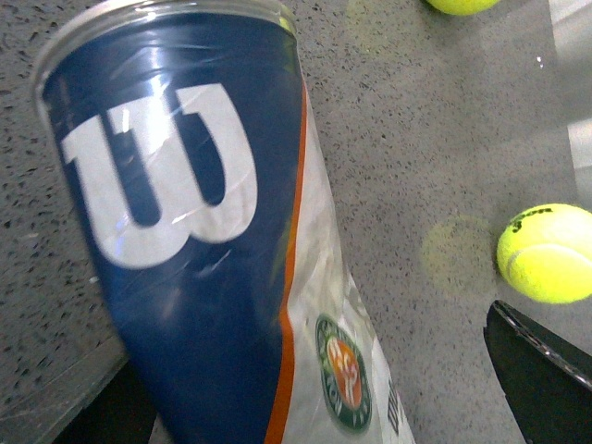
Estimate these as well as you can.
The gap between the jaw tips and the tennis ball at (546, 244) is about 19.8 centimeters.
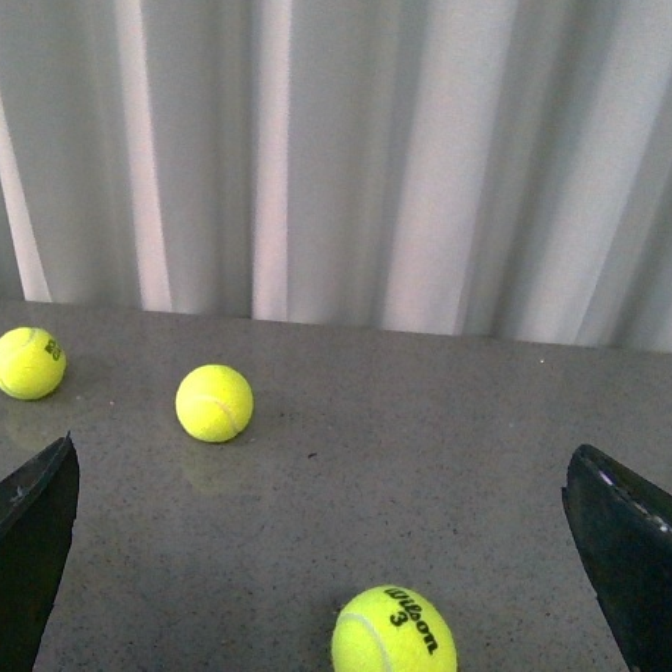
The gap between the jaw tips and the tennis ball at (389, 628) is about 25.2 centimeters.
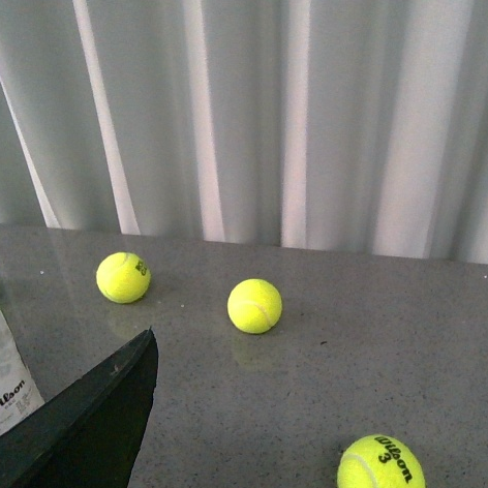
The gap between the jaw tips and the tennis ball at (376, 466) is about 25.0 centimeters.
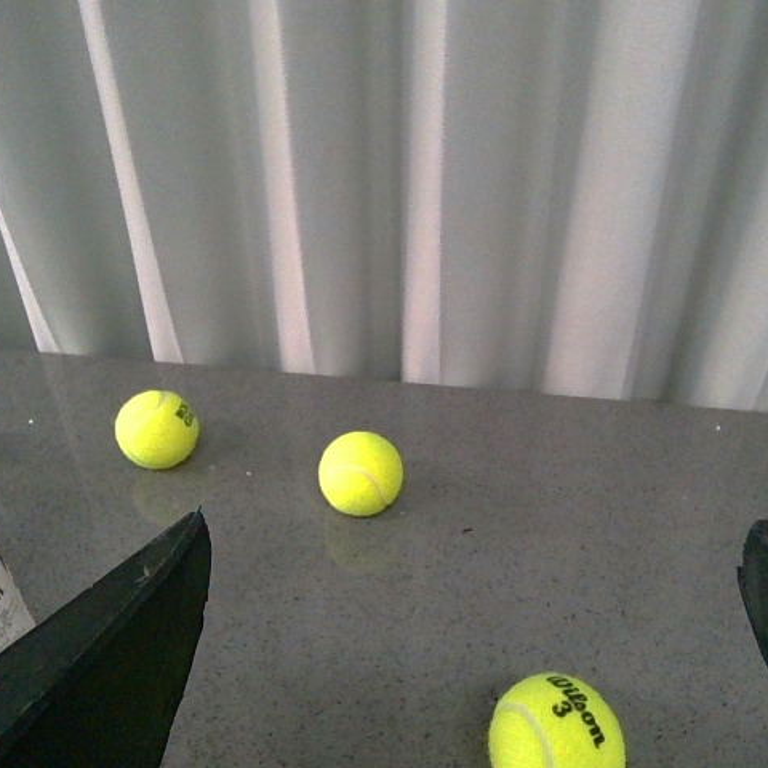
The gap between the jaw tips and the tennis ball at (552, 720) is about 25.1 centimeters.
